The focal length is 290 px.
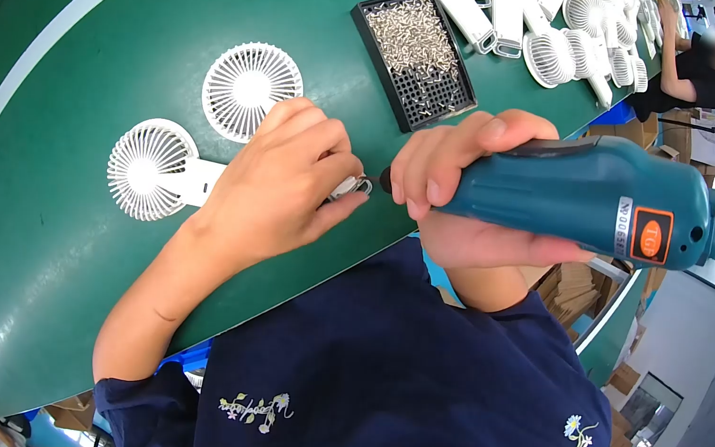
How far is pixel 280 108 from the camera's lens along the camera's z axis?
0.642 ft

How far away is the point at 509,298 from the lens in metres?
0.299

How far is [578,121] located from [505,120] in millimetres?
400

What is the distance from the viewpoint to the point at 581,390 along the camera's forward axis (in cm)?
17.6

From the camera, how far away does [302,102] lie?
0.660 feet

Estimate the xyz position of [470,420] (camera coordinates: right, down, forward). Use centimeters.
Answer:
(8.9, 15.7, 17.8)

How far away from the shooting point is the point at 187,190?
0.209m

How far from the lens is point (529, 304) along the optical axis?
29.0 centimetres

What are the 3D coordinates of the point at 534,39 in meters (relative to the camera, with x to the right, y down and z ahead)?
(0.233, -0.240, 0.269)

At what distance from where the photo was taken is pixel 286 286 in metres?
0.297

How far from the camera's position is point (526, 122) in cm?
10.2

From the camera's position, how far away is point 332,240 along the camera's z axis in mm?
304

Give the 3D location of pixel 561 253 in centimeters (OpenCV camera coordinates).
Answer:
(9.0, 1.4, 10.5)

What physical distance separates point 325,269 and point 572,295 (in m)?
1.042
